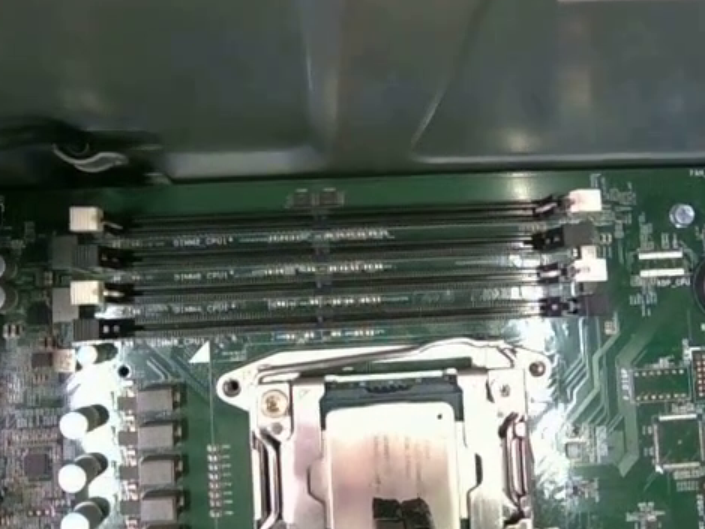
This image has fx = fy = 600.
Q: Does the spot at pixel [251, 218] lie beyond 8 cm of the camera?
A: yep
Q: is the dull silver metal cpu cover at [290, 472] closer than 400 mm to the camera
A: yep
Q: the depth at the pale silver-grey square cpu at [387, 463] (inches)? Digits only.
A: 6.8
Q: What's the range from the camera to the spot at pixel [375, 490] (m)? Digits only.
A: 0.171
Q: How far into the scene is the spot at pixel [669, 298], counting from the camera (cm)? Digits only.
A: 18.9
